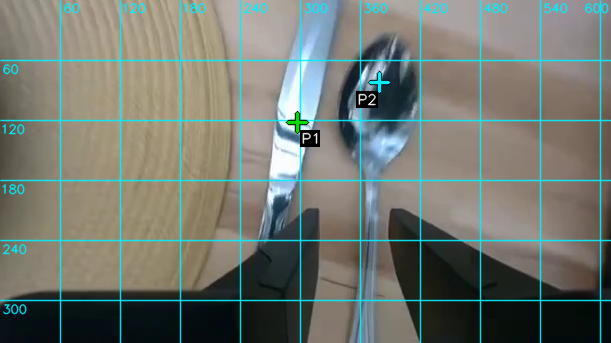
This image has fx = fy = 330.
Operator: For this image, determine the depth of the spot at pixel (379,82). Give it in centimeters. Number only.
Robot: 15.1
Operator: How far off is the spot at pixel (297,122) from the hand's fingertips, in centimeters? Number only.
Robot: 6.1
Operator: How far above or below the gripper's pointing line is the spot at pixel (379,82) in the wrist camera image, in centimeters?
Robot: 3.8 up
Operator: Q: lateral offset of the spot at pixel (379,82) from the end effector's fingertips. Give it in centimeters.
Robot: 1.5 right
